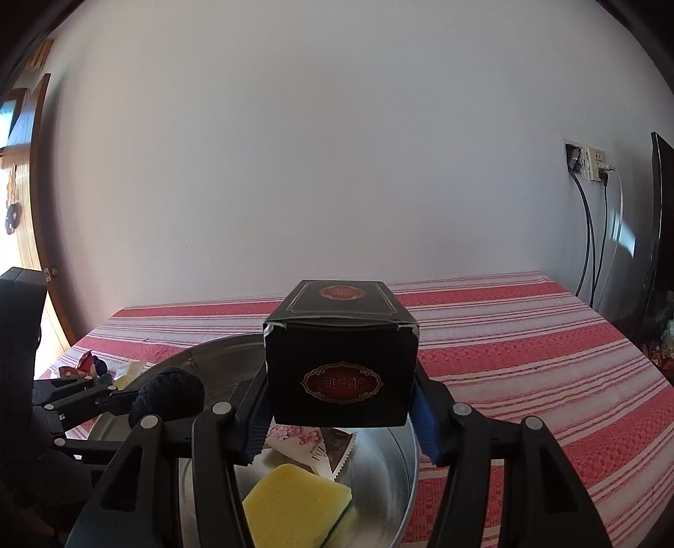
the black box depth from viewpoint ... 8.6 cm
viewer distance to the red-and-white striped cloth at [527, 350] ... 23.6 cm
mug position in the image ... Mug not found
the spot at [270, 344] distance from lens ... 8.4 cm
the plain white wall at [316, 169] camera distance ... 41.0 cm
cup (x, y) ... No cup in this image
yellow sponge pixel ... [295, 506]
